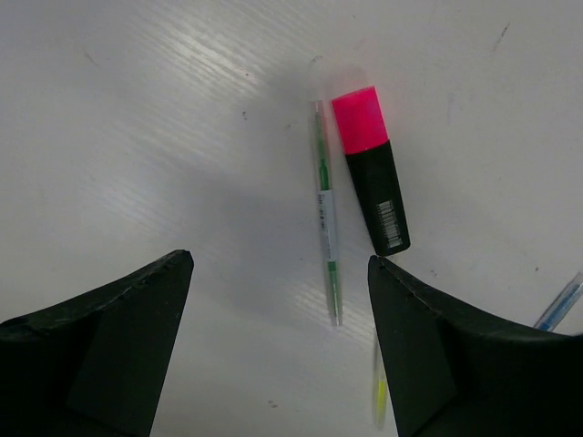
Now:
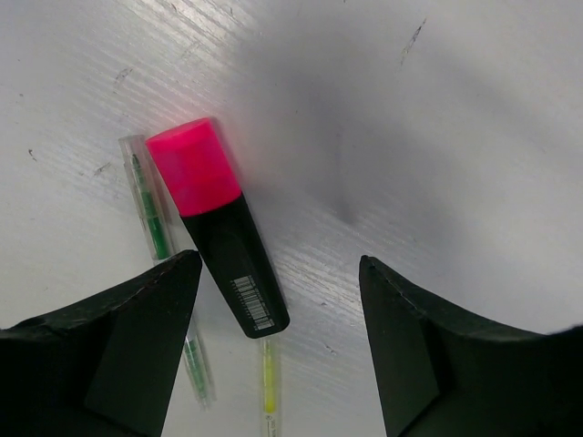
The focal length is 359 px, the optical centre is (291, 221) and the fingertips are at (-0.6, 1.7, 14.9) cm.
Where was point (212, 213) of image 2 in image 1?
[370, 151]
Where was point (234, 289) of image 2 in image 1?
[378, 211]
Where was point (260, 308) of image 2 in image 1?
[393, 228]
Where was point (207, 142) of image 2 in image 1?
[369, 103]
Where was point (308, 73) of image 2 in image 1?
[433, 58]
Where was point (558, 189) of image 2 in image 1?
out of view
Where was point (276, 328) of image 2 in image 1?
[403, 246]
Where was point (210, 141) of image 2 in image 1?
[372, 102]
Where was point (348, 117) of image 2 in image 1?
[457, 88]
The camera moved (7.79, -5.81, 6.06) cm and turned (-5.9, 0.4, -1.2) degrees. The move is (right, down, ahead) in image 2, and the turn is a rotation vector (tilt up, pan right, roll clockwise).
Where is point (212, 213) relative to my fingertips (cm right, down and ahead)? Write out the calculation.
In image 1: (370, 151)
Lens distortion: small
With the camera's turn undone = (370, 151) rotated by (5.9, -0.4, 1.2) degrees = (371, 114)
Shift in x = 371 - 212 = 159 px
Pixels from centre = 371 - 291 = 80 px
Depth = (focal length × move right - pixels from centre × move ahead) / shift = (359 × 7.79 - 80 × 6.06) / 159 = (2796.61 - 484.8) / 159 = 2311.81 / 159 = 14.5 cm
Right of the camera = (x - centre x) × depth / focal length = (212 - 291) × 14.5 / 359 = -3.2 cm
Down from the camera = (y - centre y) × depth / focal length = (213 - 221) × 14.5 / 359 = -0.3 cm
Offset = (right, down, depth) - fingertips = (-3.2, -0.3, 14.5) - (-0.6, 1.7, 14.9) = (-2.6, -2.0, -0.4) cm
Between the fingers? maybe
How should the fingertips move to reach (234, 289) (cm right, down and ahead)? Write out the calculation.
In image 1: (378, 211)
Lens distortion: small
With the camera's turn undone = (378, 211) rotated by (5.9, -0.4, 1.2) degrees = (377, 176)
Shift in x = 377 - 234 = 143 px
Pixels from centre = 377 - 291 = 86 px
Depth = (focal length × move right - pixels from centre × move ahead) / shift = (359 × 7.79 - 86 × 6.06) / 143 = (2796.61 - 521.16) / 143 = 2275.45 / 143 = 15.9 cm
Right of the camera = (x - centre x) × depth / focal length = (234 - 291) × 15.9 / 359 = -2.5 cm
Down from the camera = (y - centre y) × depth / focal length = (289 - 221) × 15.9 / 359 = 3.0 cm
Offset = (right, down, depth) - fingertips = (-2.5, 3.0, 15.9) - (-0.6, 1.7, 14.9) = (-1.9, 1.3, 1.0) cm
Between the fingers? maybe
